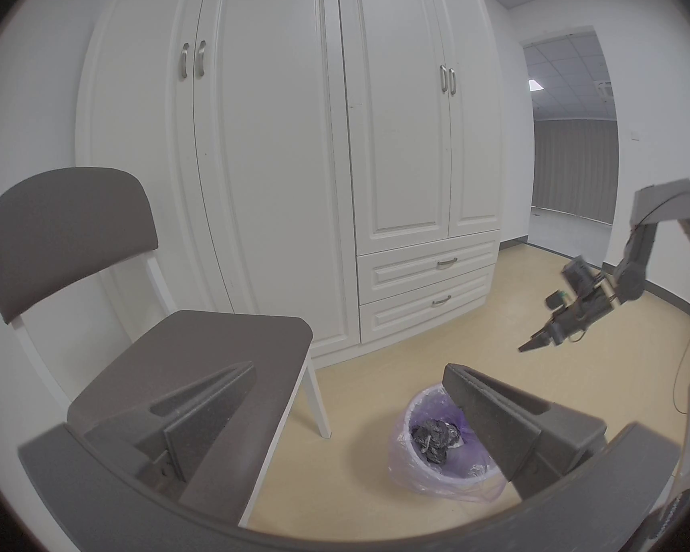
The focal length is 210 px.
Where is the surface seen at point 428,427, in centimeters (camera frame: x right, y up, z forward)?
(17.0, -31.6, 35.7)

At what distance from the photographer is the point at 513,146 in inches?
54.53

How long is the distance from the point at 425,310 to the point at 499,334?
1.344 feet

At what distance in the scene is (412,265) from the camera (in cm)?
74.4

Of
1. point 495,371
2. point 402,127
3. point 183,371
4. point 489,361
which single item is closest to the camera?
point 183,371

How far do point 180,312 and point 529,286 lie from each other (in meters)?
1.85

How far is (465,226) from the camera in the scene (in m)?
0.77

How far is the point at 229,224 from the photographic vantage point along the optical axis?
1.603 feet

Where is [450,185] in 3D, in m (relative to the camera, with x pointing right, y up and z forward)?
(0.390, 0.332, 0.675)

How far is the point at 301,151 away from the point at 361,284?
1.462ft

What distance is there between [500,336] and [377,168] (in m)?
0.92

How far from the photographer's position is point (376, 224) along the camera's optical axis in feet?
2.08

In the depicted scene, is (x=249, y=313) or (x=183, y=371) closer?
(x=183, y=371)

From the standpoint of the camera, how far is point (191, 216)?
1.459 feet

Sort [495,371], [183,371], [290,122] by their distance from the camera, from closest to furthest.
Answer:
1. [183,371]
2. [290,122]
3. [495,371]

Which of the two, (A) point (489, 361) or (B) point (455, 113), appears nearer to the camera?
(B) point (455, 113)

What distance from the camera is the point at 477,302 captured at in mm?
1014

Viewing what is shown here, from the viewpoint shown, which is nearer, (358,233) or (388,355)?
(358,233)

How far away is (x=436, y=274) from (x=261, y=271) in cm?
65.8

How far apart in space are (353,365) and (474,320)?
0.67m

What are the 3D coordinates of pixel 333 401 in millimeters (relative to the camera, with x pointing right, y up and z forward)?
(-39, -436, 660)

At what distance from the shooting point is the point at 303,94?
1.367ft

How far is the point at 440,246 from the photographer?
0.76m
